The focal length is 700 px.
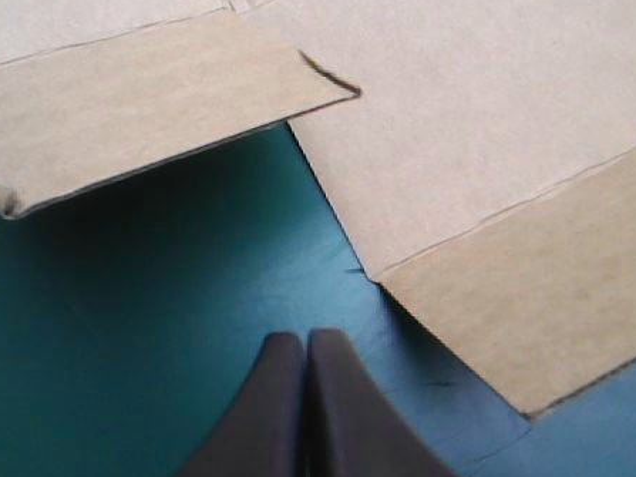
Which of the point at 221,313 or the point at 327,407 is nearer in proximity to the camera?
the point at 327,407

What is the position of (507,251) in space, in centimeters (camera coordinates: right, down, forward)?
(5.6, 0.4, 21.0)

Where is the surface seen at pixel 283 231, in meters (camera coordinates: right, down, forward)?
(-0.010, -0.002, 0.214)

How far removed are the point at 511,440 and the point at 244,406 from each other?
0.13 m

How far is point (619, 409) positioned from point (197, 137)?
143 millimetres

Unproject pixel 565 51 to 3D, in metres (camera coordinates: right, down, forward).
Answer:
(0.081, -0.061, 0.230)

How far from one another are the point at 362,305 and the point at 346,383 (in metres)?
0.11

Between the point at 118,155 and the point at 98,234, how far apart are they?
0.07 meters

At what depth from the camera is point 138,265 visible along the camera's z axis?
21.0 centimetres

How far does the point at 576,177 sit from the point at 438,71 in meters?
0.05

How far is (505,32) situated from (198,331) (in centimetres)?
13.8

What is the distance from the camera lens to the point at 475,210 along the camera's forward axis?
8.57 inches

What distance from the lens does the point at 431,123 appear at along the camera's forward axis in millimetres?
223

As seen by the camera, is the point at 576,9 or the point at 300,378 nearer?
the point at 300,378

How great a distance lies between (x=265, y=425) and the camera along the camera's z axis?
0.09 m

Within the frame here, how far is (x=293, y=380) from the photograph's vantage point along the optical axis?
3.87 inches

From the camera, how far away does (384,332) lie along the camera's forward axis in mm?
209

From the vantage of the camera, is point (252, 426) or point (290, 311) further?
point (290, 311)

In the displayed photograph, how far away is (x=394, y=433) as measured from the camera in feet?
0.28

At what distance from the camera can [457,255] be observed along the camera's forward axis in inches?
8.32

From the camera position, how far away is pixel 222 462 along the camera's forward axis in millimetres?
79
